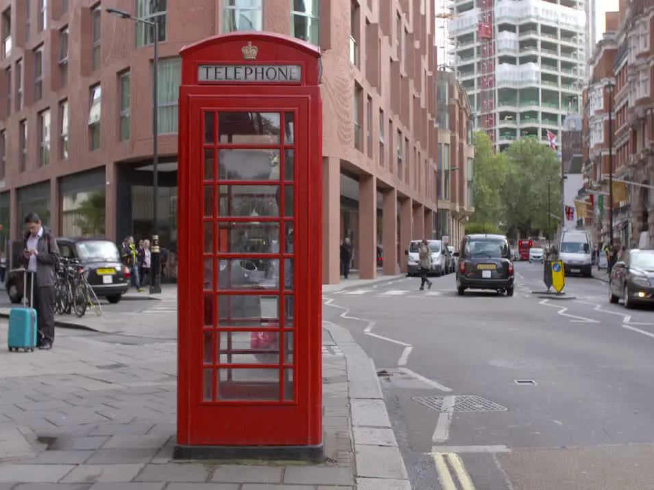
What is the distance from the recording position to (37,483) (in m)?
4.80

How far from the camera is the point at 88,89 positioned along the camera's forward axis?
110ft

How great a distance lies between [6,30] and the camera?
44654 mm

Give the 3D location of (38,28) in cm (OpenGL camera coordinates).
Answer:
(-1332, 1002, -3938)

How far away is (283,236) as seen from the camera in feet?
16.8

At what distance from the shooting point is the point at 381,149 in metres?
40.3

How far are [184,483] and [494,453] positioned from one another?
226cm

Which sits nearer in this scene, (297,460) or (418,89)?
(297,460)

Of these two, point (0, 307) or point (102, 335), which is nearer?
point (102, 335)

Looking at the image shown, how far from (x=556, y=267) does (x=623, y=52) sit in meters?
43.5

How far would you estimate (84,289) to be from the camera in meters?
17.6

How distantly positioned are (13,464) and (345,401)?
3.00m

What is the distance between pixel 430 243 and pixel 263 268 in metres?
41.8

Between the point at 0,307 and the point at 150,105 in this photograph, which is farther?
the point at 150,105

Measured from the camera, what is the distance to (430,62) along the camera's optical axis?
65391mm

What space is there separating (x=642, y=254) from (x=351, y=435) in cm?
1664

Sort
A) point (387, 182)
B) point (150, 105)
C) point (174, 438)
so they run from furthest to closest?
point (387, 182) → point (150, 105) → point (174, 438)

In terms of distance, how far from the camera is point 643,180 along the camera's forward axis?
55.1 metres

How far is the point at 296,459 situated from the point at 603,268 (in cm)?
5577

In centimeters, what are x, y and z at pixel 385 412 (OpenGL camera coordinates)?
(48, -136, -687)

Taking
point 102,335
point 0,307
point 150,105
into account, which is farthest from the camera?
point 150,105

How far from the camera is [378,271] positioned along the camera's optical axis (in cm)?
5093

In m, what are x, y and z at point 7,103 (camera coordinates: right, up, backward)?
(-16.36, 7.25, -43.74)
